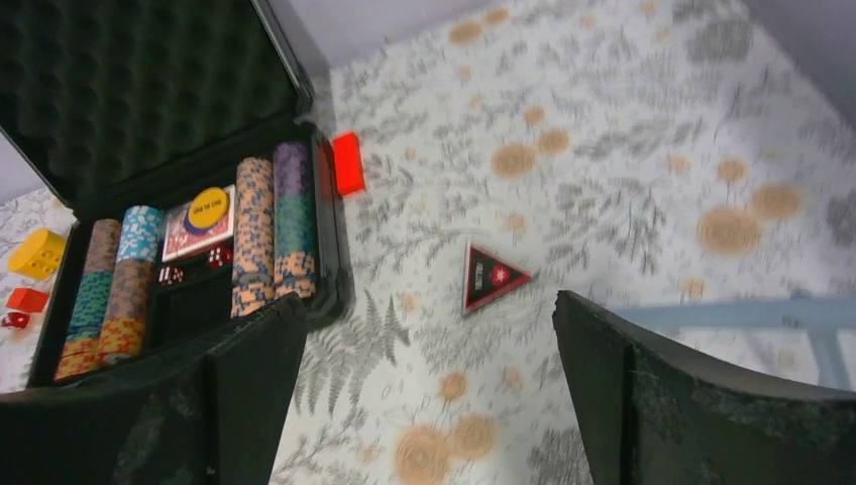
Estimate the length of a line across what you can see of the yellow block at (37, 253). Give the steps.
Real span ~ 6.2 cm
Edges: (27, 275), (50, 230)
Span in pixels = sqrt((50 - 27)**2 + (275 - 230)**2) = 51 px
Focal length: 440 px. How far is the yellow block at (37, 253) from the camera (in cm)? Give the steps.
Depth = focal length * real span / span in pixels = 440 * 6.2 / 51 = 53.5 cm
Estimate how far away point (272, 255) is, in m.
0.410
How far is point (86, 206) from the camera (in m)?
0.493
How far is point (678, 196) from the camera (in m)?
0.343
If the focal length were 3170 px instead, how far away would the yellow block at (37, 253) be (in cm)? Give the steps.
Depth = focal length * real span / span in pixels = 3170 * 6.2 / 51 = 385.4 cm
